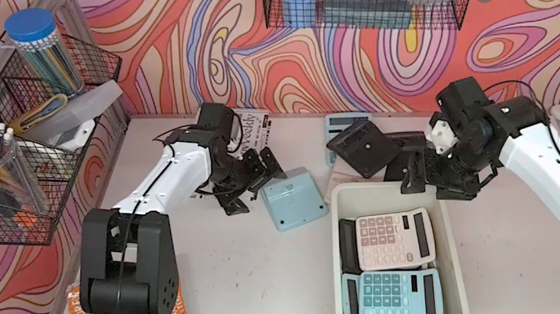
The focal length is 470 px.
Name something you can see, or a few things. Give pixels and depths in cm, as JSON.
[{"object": "black wire side basket", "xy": [2, 164], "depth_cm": 62.5}, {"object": "white box in side basket", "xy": [70, 127], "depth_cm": 73.6}, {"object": "blue lid pencil jar", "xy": [34, 31], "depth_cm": 70.3}]
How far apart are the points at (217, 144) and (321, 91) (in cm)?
54.1
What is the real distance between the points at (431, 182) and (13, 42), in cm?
66.5
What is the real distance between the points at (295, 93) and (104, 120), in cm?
48.6
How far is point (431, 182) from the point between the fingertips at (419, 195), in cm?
11.0
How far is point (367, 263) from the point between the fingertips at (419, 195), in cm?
17.1
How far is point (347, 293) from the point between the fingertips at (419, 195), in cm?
22.3
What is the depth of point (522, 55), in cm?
113.4
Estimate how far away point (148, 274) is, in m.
0.518
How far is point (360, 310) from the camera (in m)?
0.842
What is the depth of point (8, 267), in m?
0.837
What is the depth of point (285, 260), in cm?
97.5
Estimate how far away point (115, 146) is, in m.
1.214
